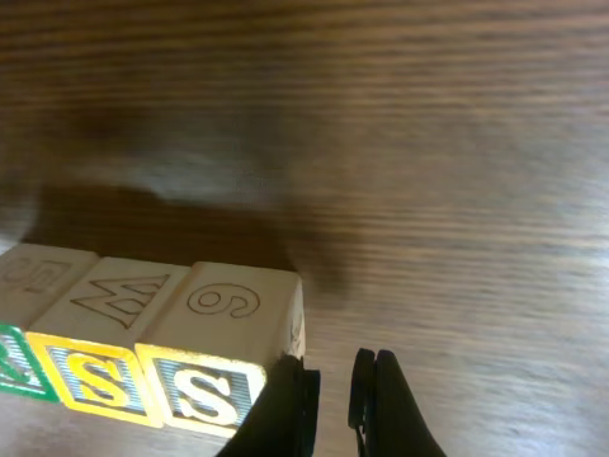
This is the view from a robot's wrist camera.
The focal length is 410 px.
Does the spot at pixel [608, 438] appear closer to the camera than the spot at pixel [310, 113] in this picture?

No.

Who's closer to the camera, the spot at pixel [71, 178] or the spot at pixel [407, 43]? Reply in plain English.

It's the spot at pixel [407, 43].

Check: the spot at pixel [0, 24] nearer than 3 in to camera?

No.

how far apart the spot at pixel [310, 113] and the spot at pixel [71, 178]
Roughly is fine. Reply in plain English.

I'd say 3 in.

